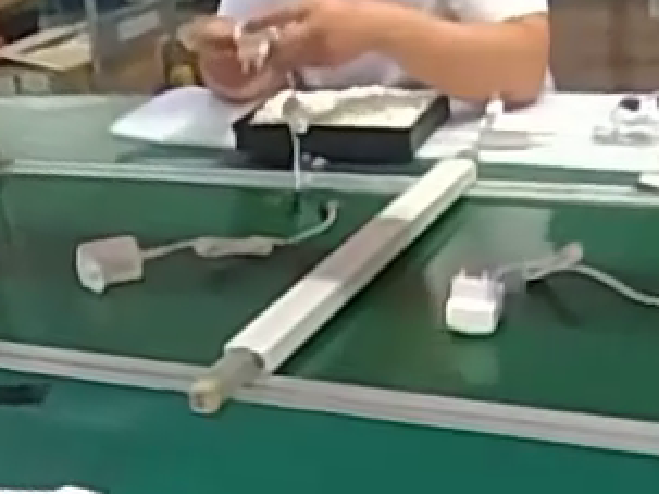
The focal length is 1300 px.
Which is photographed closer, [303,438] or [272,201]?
[303,438]

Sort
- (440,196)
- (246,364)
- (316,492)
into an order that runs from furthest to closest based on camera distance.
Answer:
(440,196)
(246,364)
(316,492)

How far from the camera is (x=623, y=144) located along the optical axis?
1378mm

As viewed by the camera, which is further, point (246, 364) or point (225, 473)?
point (246, 364)

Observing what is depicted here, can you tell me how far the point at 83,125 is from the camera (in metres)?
1.704

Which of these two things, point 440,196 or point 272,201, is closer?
point 440,196

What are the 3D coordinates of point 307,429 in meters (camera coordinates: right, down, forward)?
(-0.016, 0.132, 0.943)

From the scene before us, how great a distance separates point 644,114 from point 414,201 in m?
0.322

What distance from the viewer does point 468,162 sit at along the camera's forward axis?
51.84 inches

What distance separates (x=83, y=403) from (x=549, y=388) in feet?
1.337

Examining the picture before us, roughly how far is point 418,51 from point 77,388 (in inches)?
26.82

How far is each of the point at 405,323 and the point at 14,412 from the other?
0.346m

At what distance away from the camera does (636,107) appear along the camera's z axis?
1434 mm

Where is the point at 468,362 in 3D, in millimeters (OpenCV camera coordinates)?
(119, 99, 1126)

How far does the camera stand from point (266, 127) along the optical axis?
4.994 ft

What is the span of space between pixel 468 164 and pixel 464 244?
0.338 ft

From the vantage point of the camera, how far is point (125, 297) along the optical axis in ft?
4.053

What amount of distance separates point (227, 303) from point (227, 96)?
506mm

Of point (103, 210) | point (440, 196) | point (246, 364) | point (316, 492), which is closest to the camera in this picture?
point (316, 492)

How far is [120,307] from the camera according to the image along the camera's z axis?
4.053 feet

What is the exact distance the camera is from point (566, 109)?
4.816 ft

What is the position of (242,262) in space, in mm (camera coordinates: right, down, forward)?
(-84, 15, 1245)

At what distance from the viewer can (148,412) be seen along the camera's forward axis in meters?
1.001
